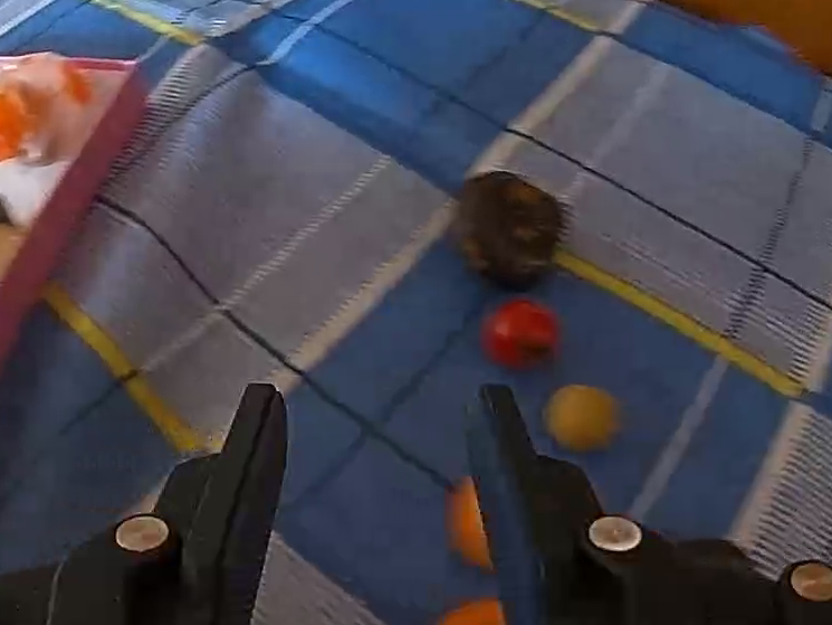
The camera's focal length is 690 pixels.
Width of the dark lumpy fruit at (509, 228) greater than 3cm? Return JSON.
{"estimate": true}
